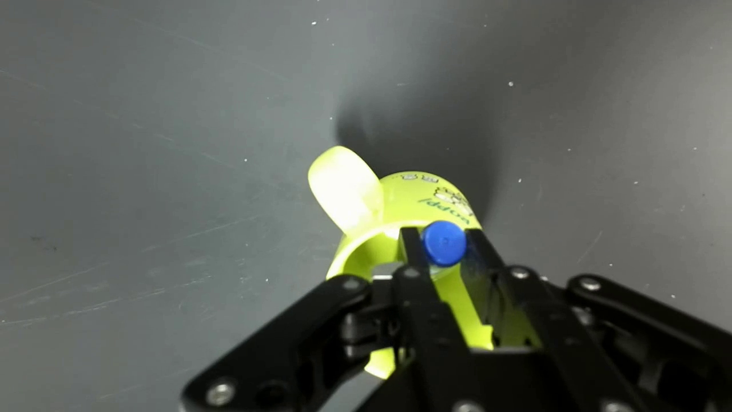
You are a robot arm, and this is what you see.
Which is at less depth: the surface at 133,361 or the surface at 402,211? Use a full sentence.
Of the two, the surface at 133,361 and the surface at 402,211, the one nearest the camera is the surface at 402,211.
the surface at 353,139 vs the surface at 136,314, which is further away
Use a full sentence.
Comparing the surface at 353,139 with the surface at 136,314, the object at greater depth is the surface at 136,314.
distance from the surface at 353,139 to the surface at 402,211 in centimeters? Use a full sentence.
A straight line from the surface at 353,139 to the surface at 402,211 would be 9.0cm long.
